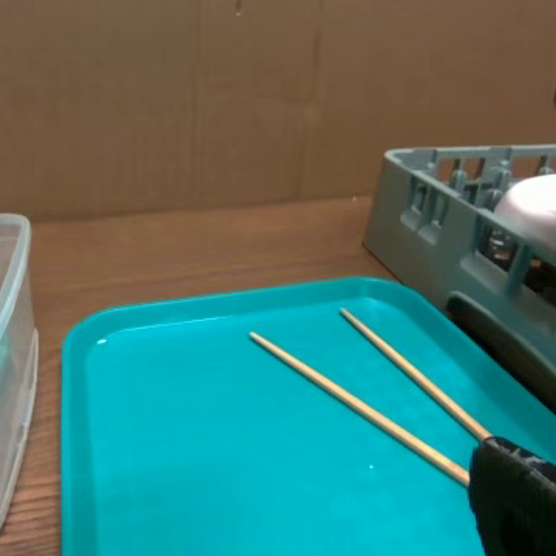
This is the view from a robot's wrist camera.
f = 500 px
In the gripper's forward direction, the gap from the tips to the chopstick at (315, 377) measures 8.9 inches.
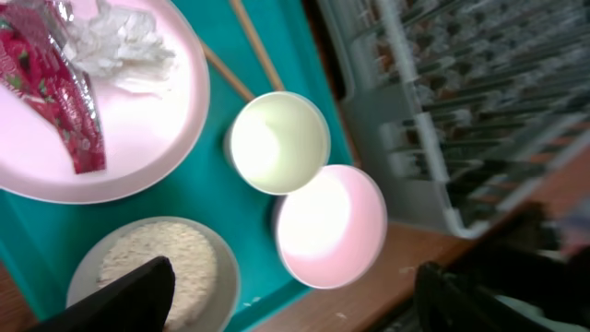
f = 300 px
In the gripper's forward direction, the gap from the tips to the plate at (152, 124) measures 7.0 inches.
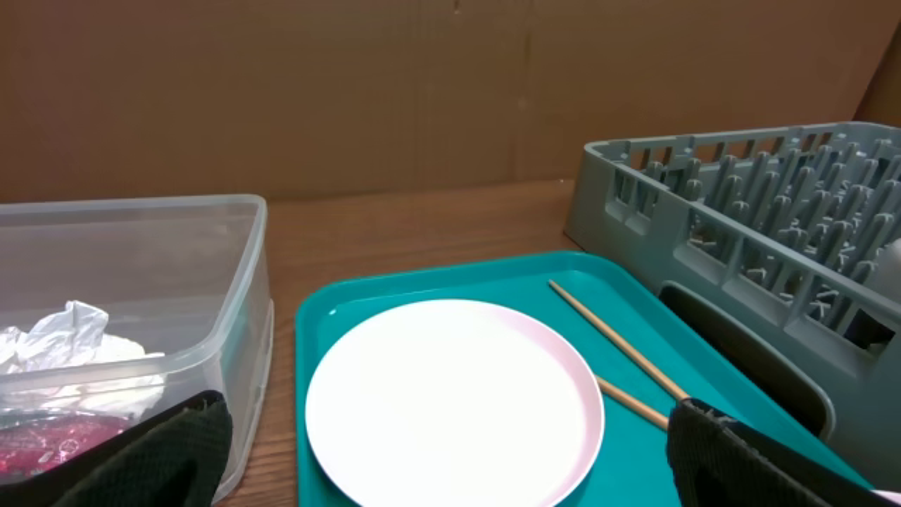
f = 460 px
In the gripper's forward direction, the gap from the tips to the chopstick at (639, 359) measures 8.1 inches.
